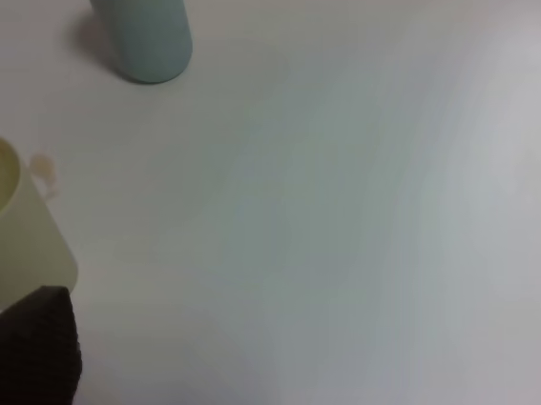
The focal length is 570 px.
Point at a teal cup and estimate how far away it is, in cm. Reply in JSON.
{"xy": [138, 18], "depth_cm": 40.7}
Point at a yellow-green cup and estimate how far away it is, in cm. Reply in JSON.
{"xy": [24, 237], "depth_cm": 29.1}
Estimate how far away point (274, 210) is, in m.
0.395
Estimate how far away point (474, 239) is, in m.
0.378
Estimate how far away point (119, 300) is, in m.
0.357
